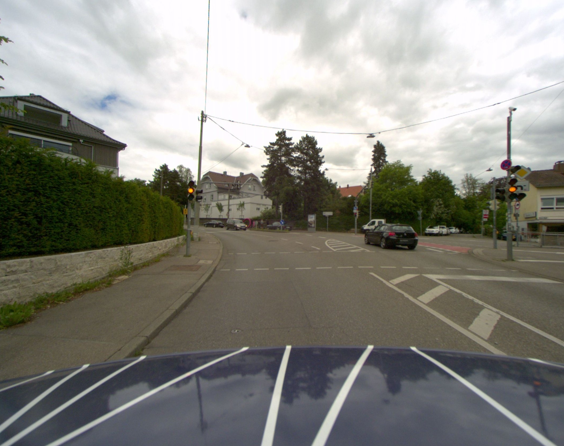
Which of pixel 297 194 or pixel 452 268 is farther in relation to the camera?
pixel 297 194

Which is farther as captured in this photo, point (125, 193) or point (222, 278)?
point (125, 193)

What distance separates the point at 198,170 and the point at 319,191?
25.2m

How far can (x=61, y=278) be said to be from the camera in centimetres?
510

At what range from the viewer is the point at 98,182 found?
22.9 feet

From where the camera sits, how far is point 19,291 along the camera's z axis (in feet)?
14.1

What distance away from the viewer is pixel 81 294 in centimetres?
520

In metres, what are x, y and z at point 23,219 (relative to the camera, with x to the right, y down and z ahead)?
(-4.83, -0.07, 4.70)

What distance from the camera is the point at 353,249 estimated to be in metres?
14.0

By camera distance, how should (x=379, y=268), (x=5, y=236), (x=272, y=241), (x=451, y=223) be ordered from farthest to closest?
(x=451, y=223) > (x=272, y=241) > (x=379, y=268) > (x=5, y=236)

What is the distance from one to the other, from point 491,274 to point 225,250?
1193cm

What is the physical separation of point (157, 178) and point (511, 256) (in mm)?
87718

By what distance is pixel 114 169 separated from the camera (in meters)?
28.4

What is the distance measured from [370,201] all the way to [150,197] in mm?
32330

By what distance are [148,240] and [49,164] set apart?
210 inches

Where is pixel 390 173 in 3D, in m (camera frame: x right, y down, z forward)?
(17.33, -7.77, 37.98)

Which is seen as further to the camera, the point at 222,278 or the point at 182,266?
the point at 182,266

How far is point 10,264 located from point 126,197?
4.26 m

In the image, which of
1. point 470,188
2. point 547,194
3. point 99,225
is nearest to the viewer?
point 99,225

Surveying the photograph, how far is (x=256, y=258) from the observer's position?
436 inches

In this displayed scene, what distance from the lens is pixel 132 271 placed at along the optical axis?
7.37m

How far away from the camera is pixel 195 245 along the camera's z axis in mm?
15186

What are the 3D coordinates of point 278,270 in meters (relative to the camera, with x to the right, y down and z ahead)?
(-0.08, 1.64, 8.39)
